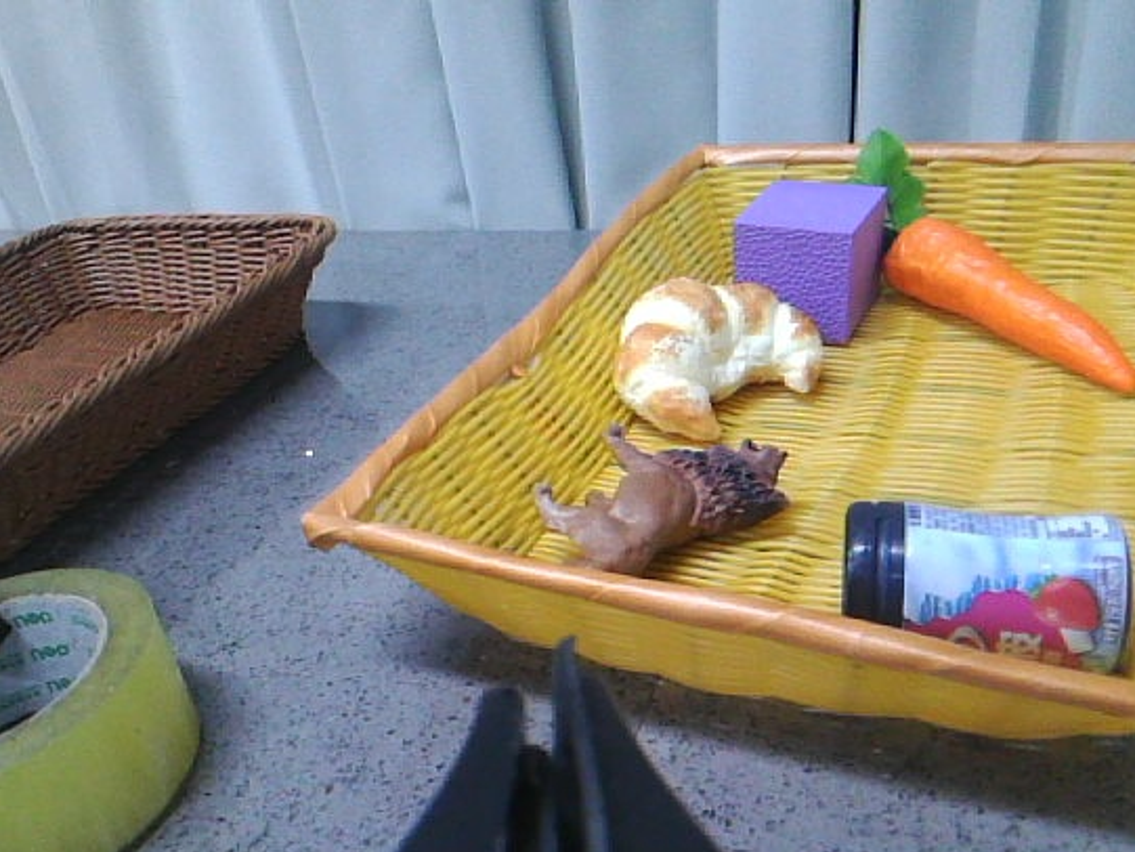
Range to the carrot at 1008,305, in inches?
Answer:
19.0 inches
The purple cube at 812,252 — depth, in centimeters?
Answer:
49.6 centimeters
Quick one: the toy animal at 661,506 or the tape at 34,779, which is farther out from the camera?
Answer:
the toy animal
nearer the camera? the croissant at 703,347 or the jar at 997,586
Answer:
the jar
